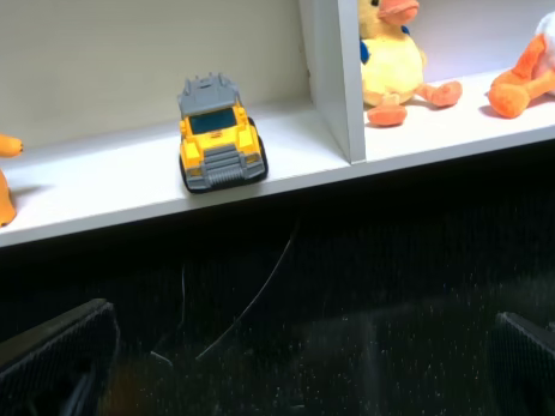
(1) The point at (314,78) is further than the point at (5,203) by how much? Reply in plain English.
Solution: About 8.4 centimeters.
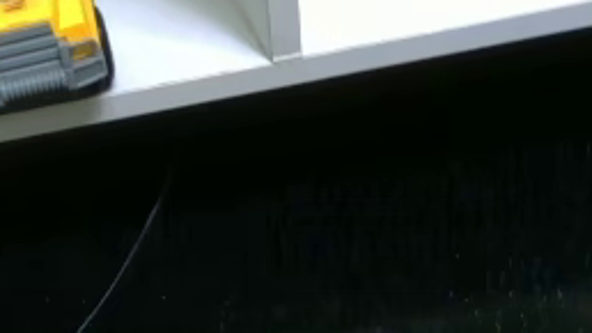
(2) The point at (425,212) is further than the point at (191,67) by how much? Reply in plain English.
Solution: About 6.9 centimeters.
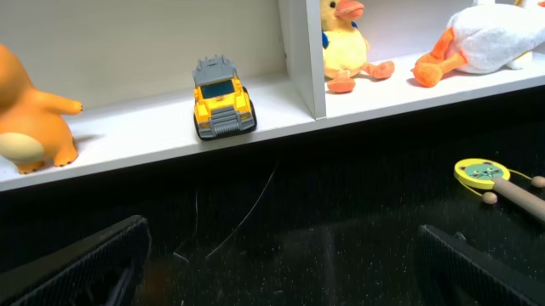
(3) The point at (470,144) is further than the point at (258,263) by how much? Reply in plain English.
Solution: About 9.8 centimeters.
